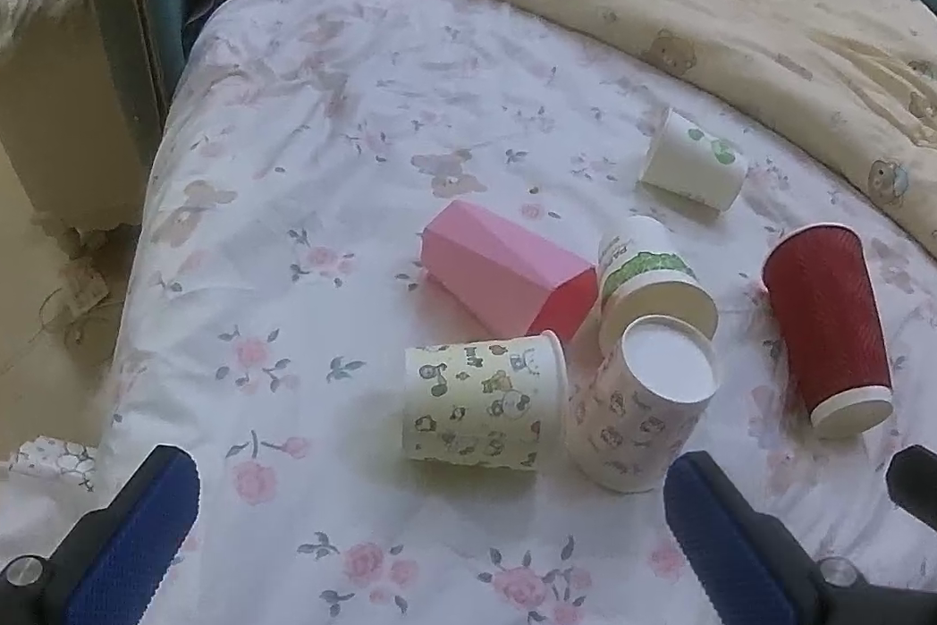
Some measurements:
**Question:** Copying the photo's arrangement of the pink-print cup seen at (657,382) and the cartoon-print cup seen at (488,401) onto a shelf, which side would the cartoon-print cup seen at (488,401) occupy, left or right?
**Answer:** left

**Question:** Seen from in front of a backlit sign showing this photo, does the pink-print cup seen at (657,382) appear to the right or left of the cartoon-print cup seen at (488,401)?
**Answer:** right

